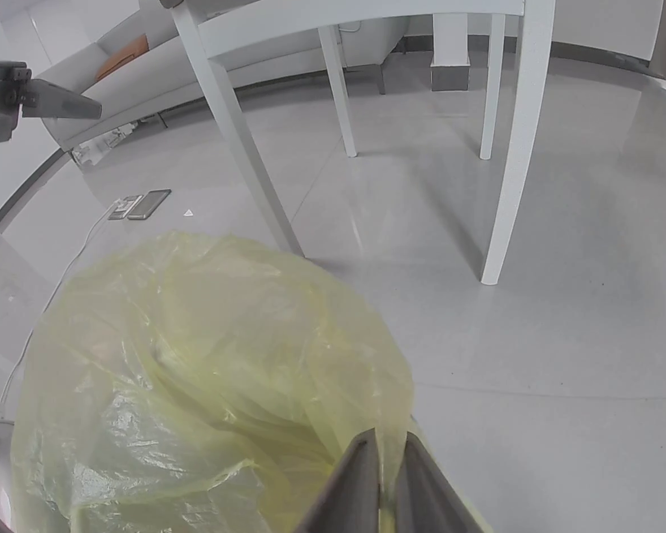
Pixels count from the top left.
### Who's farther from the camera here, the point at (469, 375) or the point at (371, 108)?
point at (371, 108)

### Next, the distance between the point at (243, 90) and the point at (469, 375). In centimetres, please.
176.9

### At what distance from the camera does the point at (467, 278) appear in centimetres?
42.4

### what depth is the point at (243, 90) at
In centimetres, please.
151.6

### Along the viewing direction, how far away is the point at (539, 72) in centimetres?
18.4

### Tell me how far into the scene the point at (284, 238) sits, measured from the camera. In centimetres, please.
48.5

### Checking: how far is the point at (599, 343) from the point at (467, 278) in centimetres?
22.0

